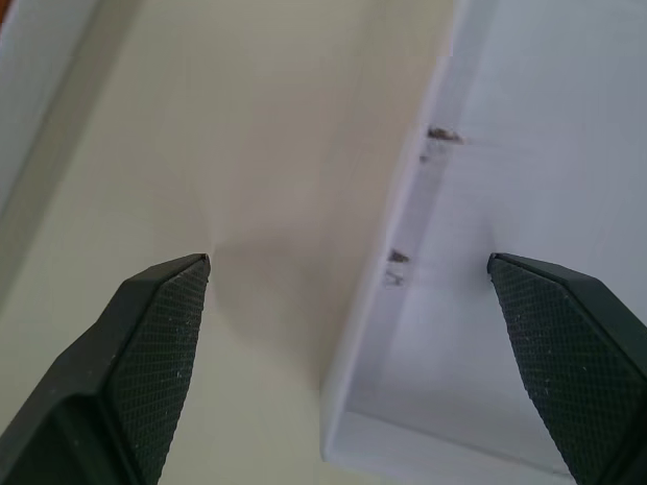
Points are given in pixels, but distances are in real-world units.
the point at (135, 450)–the point at (480, 235) distance: 93 mm
the point at (458, 243) distance from lens: 111 mm
measured depth of the point at (135, 450): 60 mm
the point at (81, 152) observed depth: 115 mm
the point at (268, 358) depth (from camera): 113 mm
distance from camera to the point at (480, 235): 111 mm
true distance the point at (334, 263) to the point at (81, 152): 79 mm
